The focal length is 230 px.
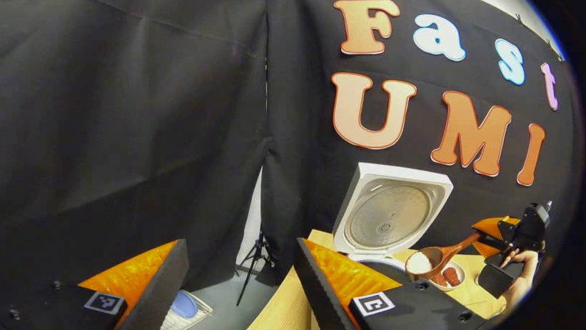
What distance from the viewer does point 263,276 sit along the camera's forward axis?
1.371 meters

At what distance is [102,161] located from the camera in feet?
0.982

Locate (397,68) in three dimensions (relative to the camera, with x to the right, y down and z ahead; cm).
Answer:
(41.0, -38.7, 72.2)

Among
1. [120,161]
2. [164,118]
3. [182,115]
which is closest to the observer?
[120,161]

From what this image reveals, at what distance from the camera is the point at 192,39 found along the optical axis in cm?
45.6

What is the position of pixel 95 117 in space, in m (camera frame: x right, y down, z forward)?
(-0.322, -0.087, 0.266)

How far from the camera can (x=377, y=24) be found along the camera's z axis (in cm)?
69.5

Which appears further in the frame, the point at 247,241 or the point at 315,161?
the point at 247,241

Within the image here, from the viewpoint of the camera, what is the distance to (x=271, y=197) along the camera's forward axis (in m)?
1.099

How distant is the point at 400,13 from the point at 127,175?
3.556 ft

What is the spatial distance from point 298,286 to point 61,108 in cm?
69.2

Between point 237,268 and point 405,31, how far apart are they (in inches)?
67.67

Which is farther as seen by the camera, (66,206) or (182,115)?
(182,115)

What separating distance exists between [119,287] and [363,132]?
0.867 meters

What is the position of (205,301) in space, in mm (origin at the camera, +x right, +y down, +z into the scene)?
(-445, 921, 1050)

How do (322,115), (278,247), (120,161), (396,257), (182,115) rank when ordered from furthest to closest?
(278,247) → (322,115) → (396,257) → (182,115) → (120,161)

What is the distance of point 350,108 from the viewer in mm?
832

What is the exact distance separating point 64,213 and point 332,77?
0.936 m

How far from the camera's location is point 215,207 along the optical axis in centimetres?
78.7

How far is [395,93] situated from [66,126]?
0.929 m

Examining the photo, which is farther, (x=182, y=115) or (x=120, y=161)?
(x=182, y=115)

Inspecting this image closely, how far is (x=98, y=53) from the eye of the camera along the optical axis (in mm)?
230

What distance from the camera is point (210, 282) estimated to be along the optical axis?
3.704ft
